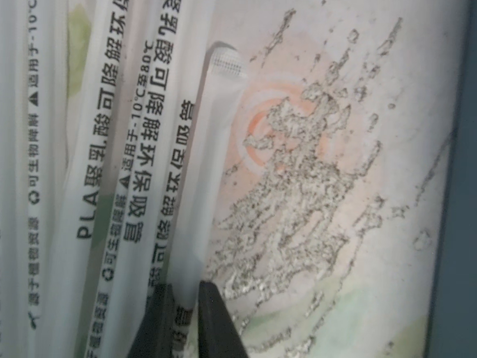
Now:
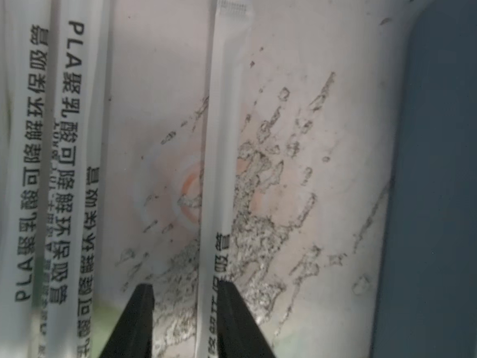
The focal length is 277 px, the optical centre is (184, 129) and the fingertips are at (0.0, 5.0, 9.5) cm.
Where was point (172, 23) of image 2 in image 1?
out of view
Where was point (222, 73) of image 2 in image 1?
[294, 8]
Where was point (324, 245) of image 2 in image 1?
[387, 196]
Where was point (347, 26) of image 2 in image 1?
out of view
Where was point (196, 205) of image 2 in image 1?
[262, 146]
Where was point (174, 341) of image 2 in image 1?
[233, 295]
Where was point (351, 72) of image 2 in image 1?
[417, 19]
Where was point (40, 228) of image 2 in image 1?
[111, 160]
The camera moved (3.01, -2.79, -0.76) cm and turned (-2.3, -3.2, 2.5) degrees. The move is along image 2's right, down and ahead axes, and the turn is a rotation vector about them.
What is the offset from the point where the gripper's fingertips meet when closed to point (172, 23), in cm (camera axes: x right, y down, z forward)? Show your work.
Same point in image 1: out of view, so can't triangulate
Estimated depth ≈ 10.4 cm
Right of the camera ≈ -0.4 cm
Down from the camera ≈ -3.7 cm
From the fingertips = (right, down, depth) - fingertips = (-0.4, -3.7, 10.4) - (0.0, 5.0, 9.5) = (-0.4, -8.7, 0.9) cm
Is that point where the fingertips would close? no
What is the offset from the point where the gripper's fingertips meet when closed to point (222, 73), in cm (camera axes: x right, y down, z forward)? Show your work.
Same point in image 1: (294, 8)
Lens distortion: small
Without the rotation = (294, 8) rotated by (2.3, 3.2, -2.5) degrees = (309, -14)
Parallax in x = 309 - 222 = 87 px
Pixels from centre = 309 - 184 = 125 px
Depth = (focal length * move right - pixels from centre * move ahead) / parallax = (277 * 3.01 - 125 * (-0.76)) / 87 = (833.77 - (-95)) / 87 = 928.77 / 87 = 10.7 cm
Right of the camera ≈ 1.5 cm
Down from the camera ≈ -2.0 cm
From the fingertips = (right, down, depth) - fingertips = (1.5, -2.0, 10.7) - (0.0, 5.0, 9.5) = (1.5, -7.0, 1.2) cm
Is that point where the fingertips would close? no
